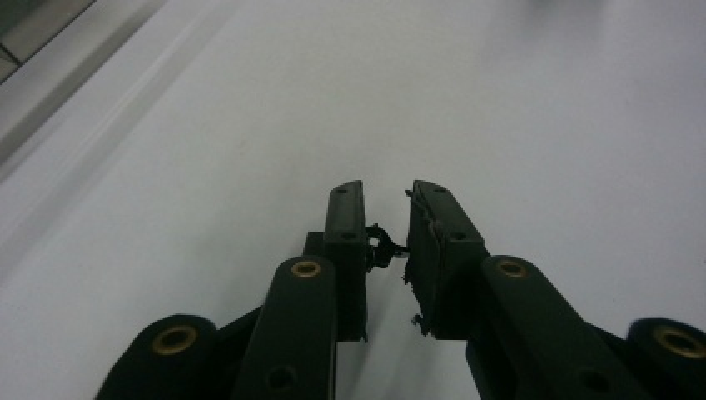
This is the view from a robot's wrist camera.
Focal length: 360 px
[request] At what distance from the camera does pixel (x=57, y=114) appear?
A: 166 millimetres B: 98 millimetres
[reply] A
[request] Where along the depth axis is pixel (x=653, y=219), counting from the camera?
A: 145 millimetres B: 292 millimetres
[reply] A
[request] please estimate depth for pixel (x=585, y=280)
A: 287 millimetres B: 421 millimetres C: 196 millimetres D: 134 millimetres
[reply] D
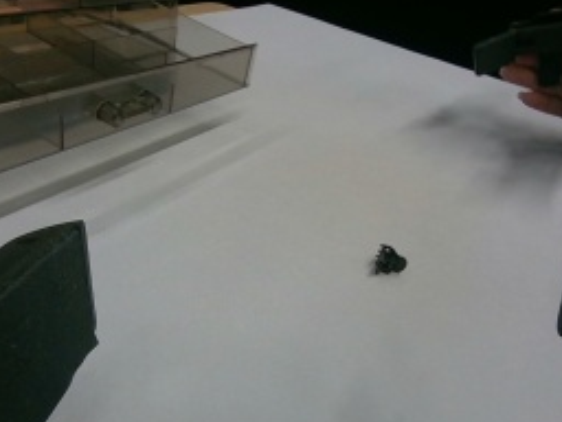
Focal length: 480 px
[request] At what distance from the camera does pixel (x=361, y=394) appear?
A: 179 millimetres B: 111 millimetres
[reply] A
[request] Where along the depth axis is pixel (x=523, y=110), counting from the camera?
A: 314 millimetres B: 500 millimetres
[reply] B
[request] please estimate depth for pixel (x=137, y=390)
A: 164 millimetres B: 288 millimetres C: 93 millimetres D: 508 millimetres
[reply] A
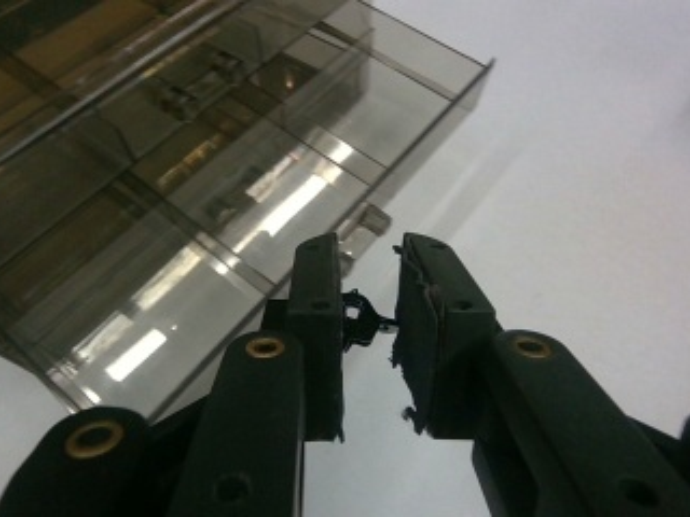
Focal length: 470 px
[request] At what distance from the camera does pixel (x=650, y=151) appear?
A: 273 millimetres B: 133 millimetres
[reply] A
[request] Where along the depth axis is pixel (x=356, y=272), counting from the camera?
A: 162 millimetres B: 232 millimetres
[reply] B
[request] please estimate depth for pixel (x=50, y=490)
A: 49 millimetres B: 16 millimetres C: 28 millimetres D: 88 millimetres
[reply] A
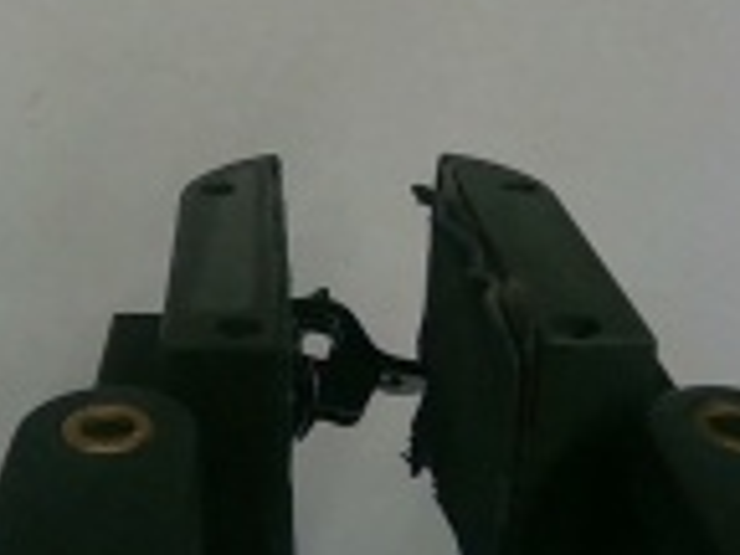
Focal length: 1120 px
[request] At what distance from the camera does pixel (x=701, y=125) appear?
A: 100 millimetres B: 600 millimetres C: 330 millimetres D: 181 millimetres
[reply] D
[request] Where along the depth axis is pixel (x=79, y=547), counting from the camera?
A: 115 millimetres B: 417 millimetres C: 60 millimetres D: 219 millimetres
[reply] C
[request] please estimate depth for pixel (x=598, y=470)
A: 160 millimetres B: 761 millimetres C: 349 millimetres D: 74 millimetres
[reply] D
